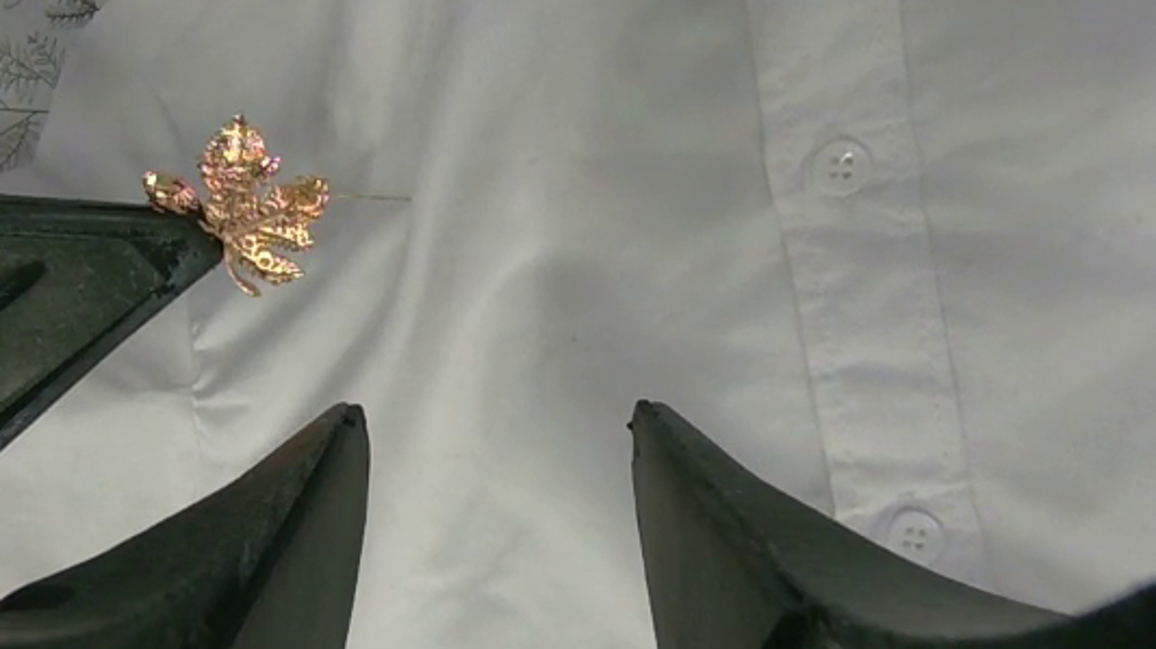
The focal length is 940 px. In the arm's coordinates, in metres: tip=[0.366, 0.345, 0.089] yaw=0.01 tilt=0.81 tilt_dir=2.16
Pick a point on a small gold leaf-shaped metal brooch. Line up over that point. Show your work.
Small gold leaf-shaped metal brooch: pixel (254, 211)
Spot straight below the gripper: (675, 320)
Error right in the image ≈ -0.084 m
Error up in the image ≈ 0.026 m
Image right, in the arm's axes = (cos(yaw), sin(yaw)) = (cos(0.01), sin(0.01)) = (1.000, 0.010)
Image up, in the arm's axes = (-sin(yaw), cos(yaw)) = (-0.010, 1.000)
Move = error right × image right + error up × image up = -0.084 × (1.000, 0.010) + 0.026 × (-0.010, 1.000) = (-0.084, 0.025) m
New position = tip + move = (0.366, 0.345) + (-0.084, 0.025) = (0.282, 0.370) m
Length of the move = √((-0.084)² + 0.025²) = 0.088 m
Lined up already (within 0.02 m)? 0.088 ≥ 0.02, so no
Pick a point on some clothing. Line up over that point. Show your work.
Clothing: pixel (868, 85)
Spot straight below the gripper: (675, 320)
Error right in the image ≈ 0.040 m
Error up in the image ≈ 0.052 m
Image right, in the arm's axes = (cos(yaw), sin(yaw)) = (cos(0.01), sin(0.01)) = (1.000, 0.010)
Image up, in the arm's axes = (-sin(yaw), cos(yaw)) = (-0.010, 1.000)
Move = error right × image right + error up × image up = 0.040 × (1.000, 0.010) + 0.052 × (-0.010, 1.000) = (0.039, 0.052) m
New position = tip + move = (0.366, 0.345) + (0.039, 0.052) = (0.405, 0.397) m
Length of the move = √(0.039² + 0.052²) = 0.065 m
Lined up already (within 0.02 m)? 0.065 ≥ 0.02, so no
